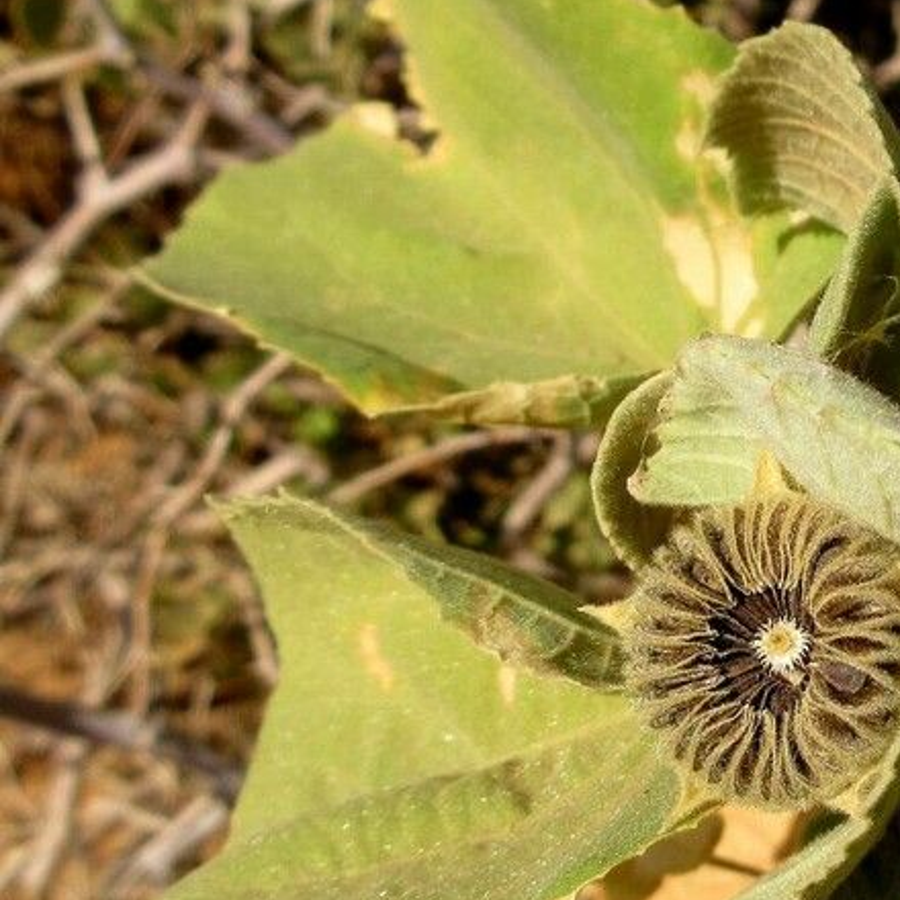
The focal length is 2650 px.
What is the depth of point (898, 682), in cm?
14.0
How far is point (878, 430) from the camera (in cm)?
12.9
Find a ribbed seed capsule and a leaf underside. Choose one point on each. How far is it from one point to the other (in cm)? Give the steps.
Ribbed seed capsule: pixel (776, 649), depth: about 14.1 cm
Leaf underside: pixel (839, 829), depth: about 14.2 cm
Gap across the image: about 1.0 cm
Depth gap = 14.2 - 14.1 = 0.1 cm
Distance = sqrt(gap across the image^2 + depth gap^2) = sqrt(1.0^2 + 0.1^2) = 1.0 cm
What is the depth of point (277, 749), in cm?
18.9
